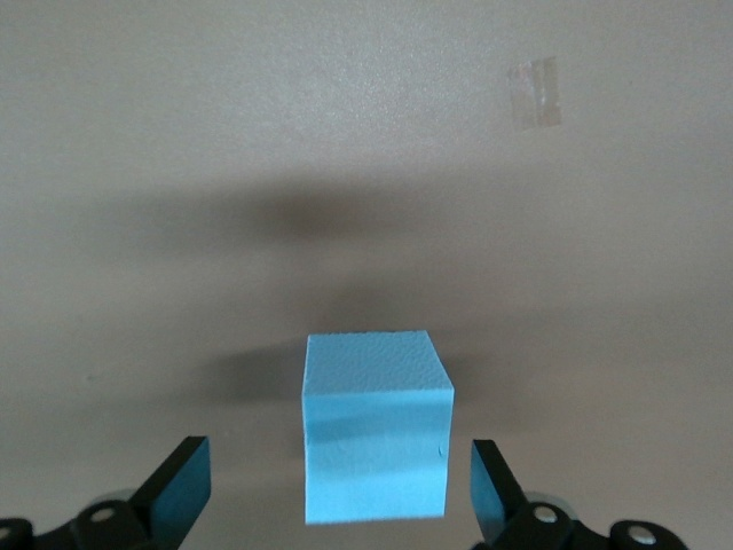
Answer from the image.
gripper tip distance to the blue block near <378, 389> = 3 centimetres.
